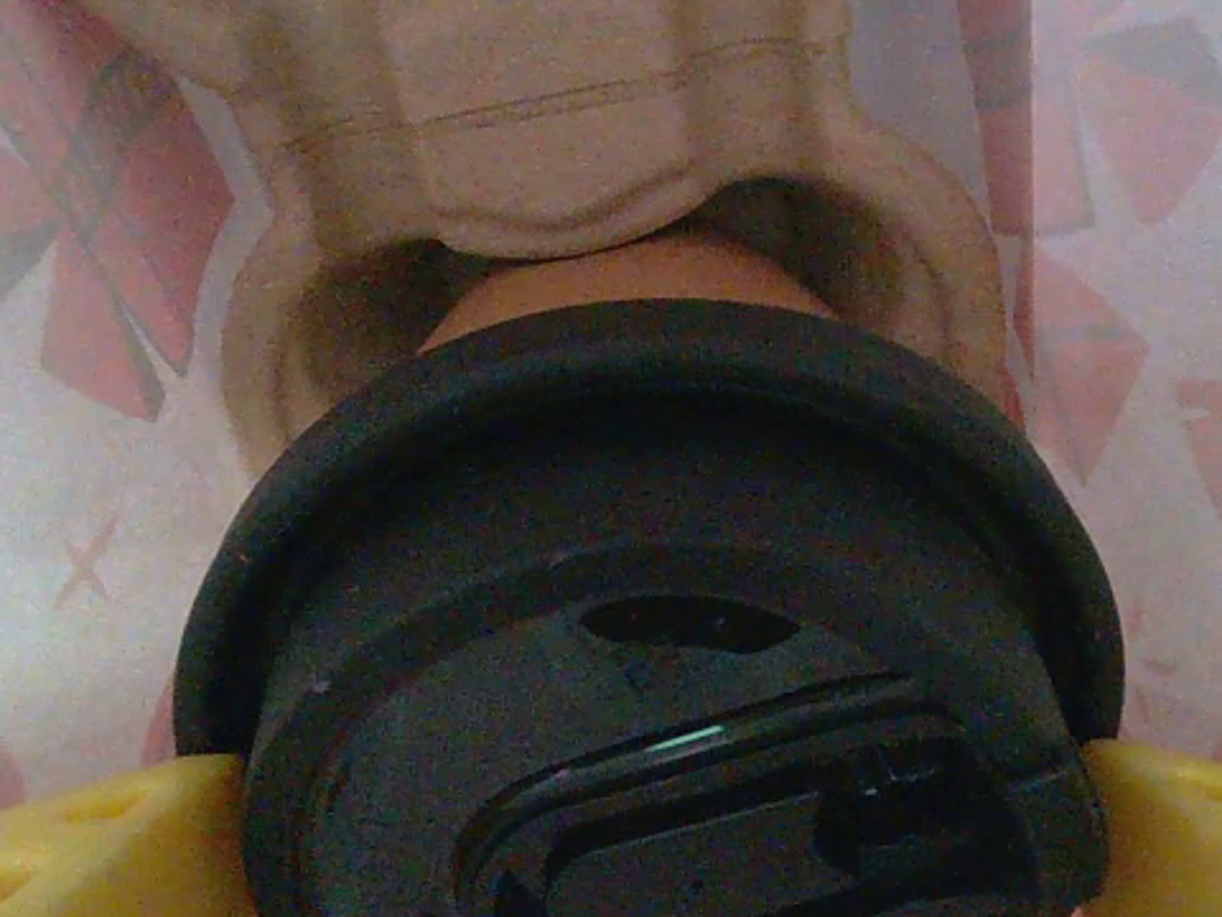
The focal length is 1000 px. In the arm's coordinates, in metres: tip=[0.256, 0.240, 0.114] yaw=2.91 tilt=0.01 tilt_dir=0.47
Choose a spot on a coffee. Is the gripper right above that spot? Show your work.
Coffee: at (653, 650)
Where the gripper would land: (666, 798)
Error right in the picture ~ 0.000 m
Error up in the picture ~ 0.027 m
Picture right, in the arm's axes = (cos(yaw), sin(yaw)) = (cos(2.91), sin(2.91)) = (-0.973, 0.230)
Picture up, in the arm's axes = (-sin(yaw), cos(yaw)) = (-0.230, -0.973)
Move = error right * picture right + error up * picture up = 0.000 * (-0.973, 0.230) + 0.027 * (-0.230, -0.973) = (-0.006, -0.026) m
New position = tip + move = (0.256, 0.240) + (-0.006, -0.026) = (0.250, 0.214) m
Length of the move = sqrt((-0.006)**2 + (-0.026)**2) = 0.027 m
Lined up (within 0.02 m)? 0.027 >= 0.02, so no
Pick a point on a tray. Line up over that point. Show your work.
Tray: at (551, 90)
Where the gripper would land: (666, 798)
Error right in the picture ~ -0.011 m
Error up in the picture ~ 0.059 m
Picture right, in the arm's axes = (cos(yaw), sin(yaw)) = (cos(2.91), sin(2.91)) = (-0.973, 0.230)
Picture up, in the arm's axes = (-sin(yaw), cos(yaw)) = (-0.230, -0.973)
Move = error right * picture right + error up * picture up = -0.011 * (-0.973, 0.230) + 0.059 * (-0.230, -0.973) = (-0.003, -0.060) m
New position = tip + move = (0.256, 0.240) + (-0.003, -0.060) = (0.253, 0.180) m
Length of the move = sqrt((-0.003)**2 + (-0.060)**2) = 0.060 m
Lined up before moving (within 0.02 m)? 0.060 >= 0.02, so no
